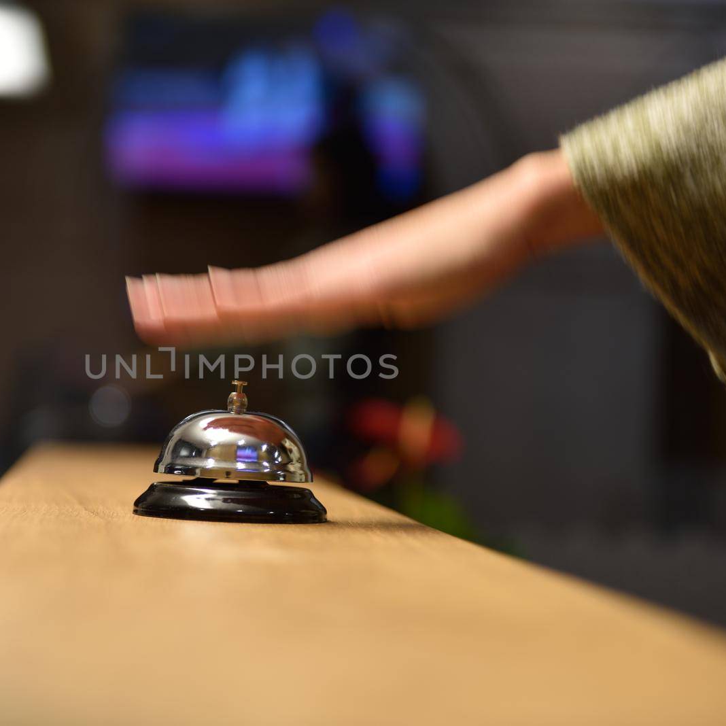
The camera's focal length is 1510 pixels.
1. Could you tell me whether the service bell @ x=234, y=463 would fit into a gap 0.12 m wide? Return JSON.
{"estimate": true}
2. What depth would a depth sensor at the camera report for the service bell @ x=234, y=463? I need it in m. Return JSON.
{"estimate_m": 0.730}
